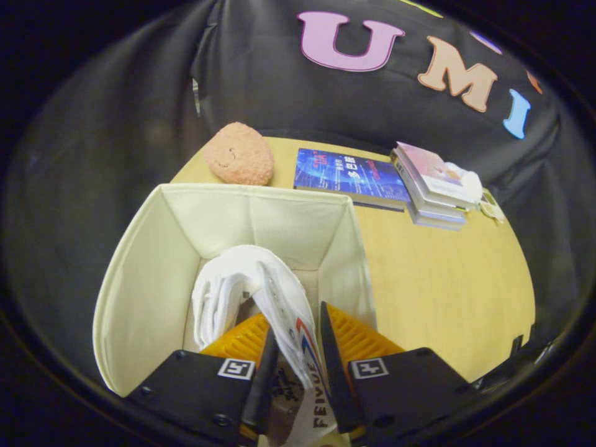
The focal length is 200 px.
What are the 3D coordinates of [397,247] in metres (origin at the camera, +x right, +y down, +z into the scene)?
(0.195, 0.053, 0.366)

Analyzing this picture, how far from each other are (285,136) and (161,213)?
0.630m

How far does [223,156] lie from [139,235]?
0.940 feet

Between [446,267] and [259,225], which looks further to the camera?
[446,267]

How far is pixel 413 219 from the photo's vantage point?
1.362ft

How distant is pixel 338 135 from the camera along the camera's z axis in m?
0.672

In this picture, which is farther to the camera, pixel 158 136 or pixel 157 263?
pixel 158 136

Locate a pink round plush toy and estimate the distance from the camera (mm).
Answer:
(239, 153), 374 mm

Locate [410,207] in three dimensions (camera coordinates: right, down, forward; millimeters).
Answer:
(261, -47, 422)

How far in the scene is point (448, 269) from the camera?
0.339 m

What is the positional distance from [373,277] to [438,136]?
0.694 m

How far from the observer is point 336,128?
0.649m

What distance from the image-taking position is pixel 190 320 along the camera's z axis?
22.1 centimetres

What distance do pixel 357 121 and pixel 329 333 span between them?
734 millimetres

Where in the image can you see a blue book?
(350,176)

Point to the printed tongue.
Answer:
(309, 367)

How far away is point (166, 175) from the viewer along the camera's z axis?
606 mm

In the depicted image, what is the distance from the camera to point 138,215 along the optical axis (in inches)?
5.77

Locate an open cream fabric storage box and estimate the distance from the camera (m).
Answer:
[154,266], 0.169 m

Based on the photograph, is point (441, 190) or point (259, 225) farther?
point (441, 190)

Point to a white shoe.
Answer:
(253, 279)

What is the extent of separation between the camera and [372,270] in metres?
0.325
